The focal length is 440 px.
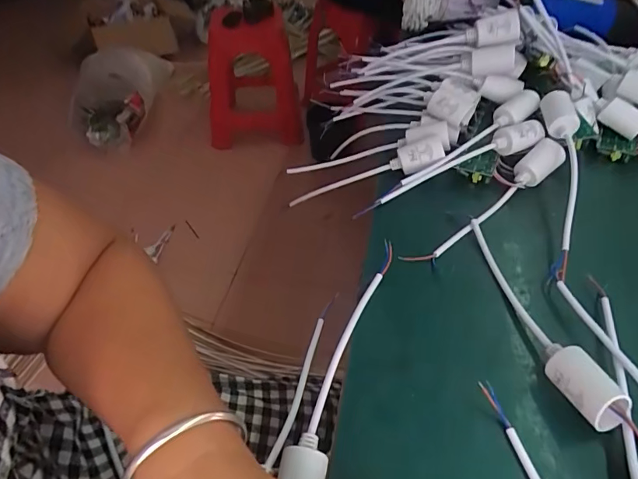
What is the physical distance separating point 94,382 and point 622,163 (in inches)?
20.34

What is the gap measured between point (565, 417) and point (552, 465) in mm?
37

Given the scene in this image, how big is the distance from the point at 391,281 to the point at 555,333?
0.126m

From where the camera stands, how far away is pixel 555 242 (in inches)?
14.13

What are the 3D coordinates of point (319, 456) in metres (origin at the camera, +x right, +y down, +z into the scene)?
(0.000, 0.126, 0.254)

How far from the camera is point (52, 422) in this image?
0.354 m

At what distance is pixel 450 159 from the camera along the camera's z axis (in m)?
0.429

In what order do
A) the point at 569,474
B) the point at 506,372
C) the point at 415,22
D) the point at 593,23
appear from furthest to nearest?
1. the point at 415,22
2. the point at 593,23
3. the point at 506,372
4. the point at 569,474

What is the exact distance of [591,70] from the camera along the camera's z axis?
503mm

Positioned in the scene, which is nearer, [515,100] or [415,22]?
[515,100]

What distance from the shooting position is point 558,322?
33.2 cm

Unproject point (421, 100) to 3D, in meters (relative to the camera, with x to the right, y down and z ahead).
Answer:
(0.126, -0.172, 0.538)

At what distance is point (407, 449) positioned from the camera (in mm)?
262

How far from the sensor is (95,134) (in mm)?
1838

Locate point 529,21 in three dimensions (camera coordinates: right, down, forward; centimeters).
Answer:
(23.4, -24.2, 48.4)

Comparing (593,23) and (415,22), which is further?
(415,22)

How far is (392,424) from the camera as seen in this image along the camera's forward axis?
0.273m

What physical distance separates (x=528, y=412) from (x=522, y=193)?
0.225 metres

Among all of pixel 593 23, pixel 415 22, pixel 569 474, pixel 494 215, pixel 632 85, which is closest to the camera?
pixel 569 474

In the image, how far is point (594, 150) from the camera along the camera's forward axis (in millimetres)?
463

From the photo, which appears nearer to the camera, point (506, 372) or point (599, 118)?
point (506, 372)

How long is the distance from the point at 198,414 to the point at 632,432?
0.243 m

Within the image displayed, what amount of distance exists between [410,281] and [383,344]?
6.6 centimetres
